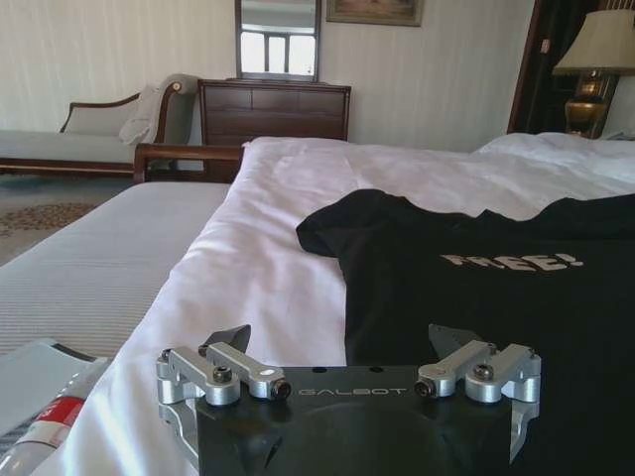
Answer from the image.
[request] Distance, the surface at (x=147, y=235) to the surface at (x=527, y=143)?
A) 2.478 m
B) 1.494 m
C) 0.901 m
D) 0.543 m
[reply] B)
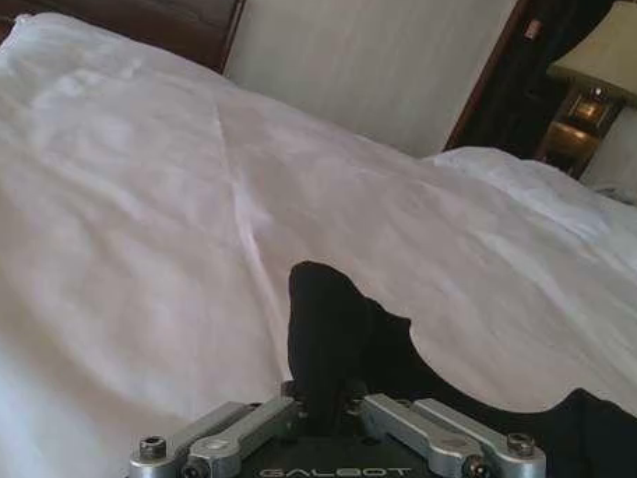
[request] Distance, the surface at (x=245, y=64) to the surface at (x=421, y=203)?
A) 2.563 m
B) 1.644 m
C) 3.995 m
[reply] A)
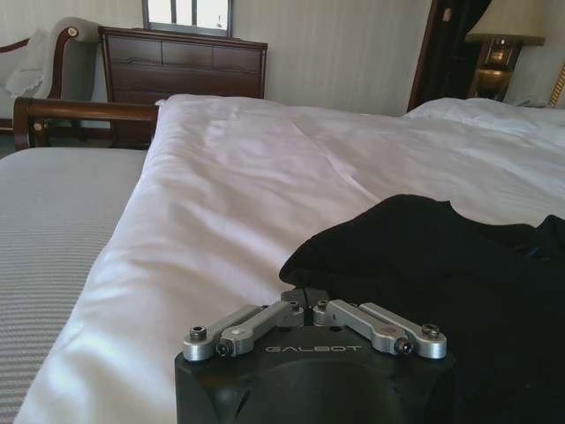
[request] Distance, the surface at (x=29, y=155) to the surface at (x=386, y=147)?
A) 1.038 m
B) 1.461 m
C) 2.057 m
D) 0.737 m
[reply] A)
